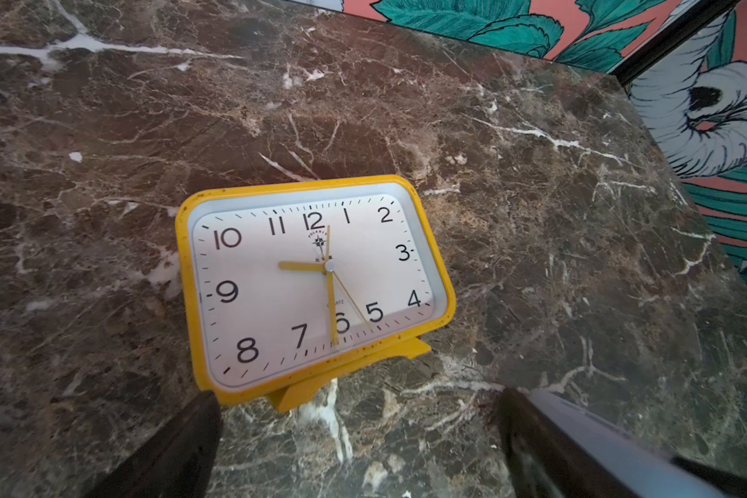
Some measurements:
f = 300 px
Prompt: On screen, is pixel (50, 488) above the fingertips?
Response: no

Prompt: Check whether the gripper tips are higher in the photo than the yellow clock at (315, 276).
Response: no

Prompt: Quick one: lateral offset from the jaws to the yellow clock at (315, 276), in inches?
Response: 0.9 left

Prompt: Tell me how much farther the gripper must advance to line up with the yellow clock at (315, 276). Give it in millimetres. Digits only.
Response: 80

